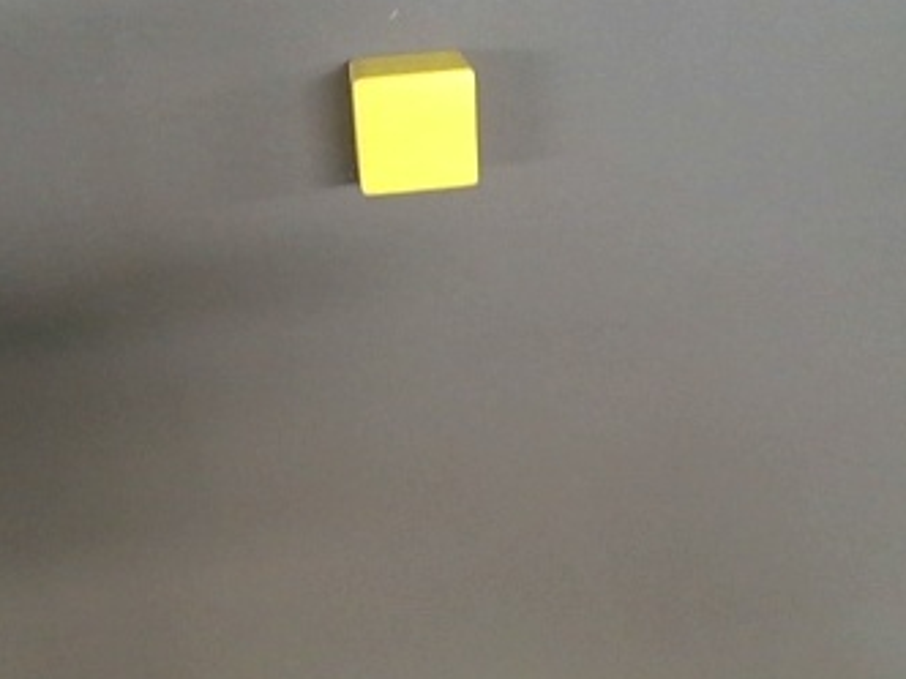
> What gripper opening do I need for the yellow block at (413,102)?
Maybe 5.0 centimeters.
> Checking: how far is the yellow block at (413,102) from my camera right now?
It's roughly 43.8 centimeters from the lens.
